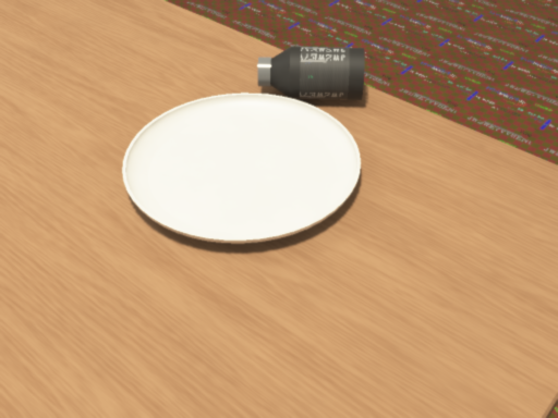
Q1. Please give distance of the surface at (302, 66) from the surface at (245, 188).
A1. About 154 mm.

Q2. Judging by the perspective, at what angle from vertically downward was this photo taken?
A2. About 48 degrees.

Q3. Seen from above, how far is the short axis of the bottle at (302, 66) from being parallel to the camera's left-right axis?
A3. About 87 degrees.

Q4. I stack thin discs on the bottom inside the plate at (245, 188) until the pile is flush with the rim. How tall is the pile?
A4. About 12 mm.

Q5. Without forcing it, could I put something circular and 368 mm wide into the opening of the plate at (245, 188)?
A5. Nope.

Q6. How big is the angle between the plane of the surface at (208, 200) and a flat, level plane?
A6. About 0 degrees.

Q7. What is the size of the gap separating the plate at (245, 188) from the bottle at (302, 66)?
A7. About 7 mm.

